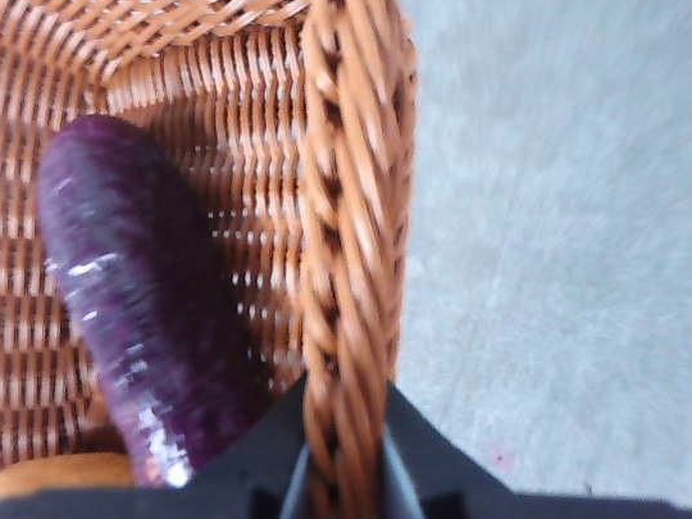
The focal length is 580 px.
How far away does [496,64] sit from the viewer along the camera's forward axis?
0.922 feet

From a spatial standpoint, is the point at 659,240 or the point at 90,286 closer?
the point at 90,286

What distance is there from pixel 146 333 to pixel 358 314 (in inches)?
3.83

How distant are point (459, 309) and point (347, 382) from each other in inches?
7.38

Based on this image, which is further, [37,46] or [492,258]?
[492,258]

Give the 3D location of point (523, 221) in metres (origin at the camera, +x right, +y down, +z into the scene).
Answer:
(0.082, -0.018, 0.265)

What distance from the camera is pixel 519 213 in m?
0.267

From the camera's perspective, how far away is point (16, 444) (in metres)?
0.231

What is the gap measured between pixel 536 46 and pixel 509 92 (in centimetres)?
2.4

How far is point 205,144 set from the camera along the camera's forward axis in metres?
0.216

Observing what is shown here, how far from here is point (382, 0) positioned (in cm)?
10.2

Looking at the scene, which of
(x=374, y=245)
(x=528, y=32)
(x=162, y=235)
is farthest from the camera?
(x=528, y=32)

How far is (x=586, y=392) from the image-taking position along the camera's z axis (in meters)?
0.244

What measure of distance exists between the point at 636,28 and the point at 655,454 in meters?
0.179

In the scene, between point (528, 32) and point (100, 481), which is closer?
point (100, 481)

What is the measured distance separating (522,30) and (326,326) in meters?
0.230

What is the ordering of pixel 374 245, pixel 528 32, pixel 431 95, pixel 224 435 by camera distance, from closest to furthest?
pixel 374 245 → pixel 224 435 → pixel 528 32 → pixel 431 95

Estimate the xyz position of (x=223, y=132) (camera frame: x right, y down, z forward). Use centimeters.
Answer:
(-4.4, -4.6, 21.0)

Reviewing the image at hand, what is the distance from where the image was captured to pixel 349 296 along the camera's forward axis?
10.0 centimetres

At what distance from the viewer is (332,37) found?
104 millimetres

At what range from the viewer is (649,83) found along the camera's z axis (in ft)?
0.808

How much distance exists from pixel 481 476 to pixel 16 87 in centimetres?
23.8

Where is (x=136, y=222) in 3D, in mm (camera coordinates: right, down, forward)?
(-67, -12, 185)
